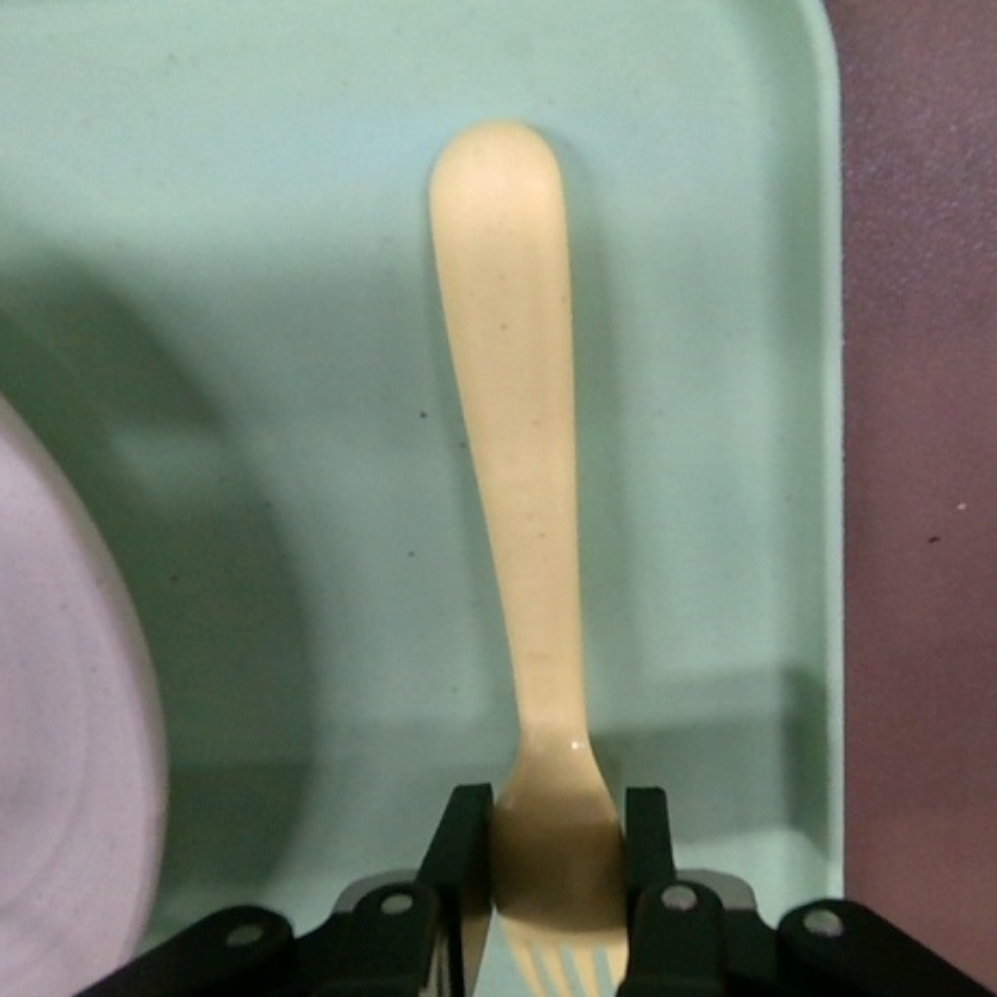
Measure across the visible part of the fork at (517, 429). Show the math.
True size ≈ 13.4 cm
Endpoints: (489, 125), (565, 940)
Size in the image = √((565 − 489)² + (940 − 125)²) = 819 px
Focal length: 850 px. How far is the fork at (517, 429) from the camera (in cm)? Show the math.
Depth = focal length × true size / size in the image = 850 × 13.4 / 819 = 13.9 cm
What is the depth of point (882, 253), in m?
0.142
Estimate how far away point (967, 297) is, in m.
0.145
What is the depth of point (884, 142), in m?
0.137
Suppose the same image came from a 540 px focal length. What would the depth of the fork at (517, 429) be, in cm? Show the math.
Depth = focal length × true size / size in the image = 540 × 13.4 / 819 = 8.8 cm
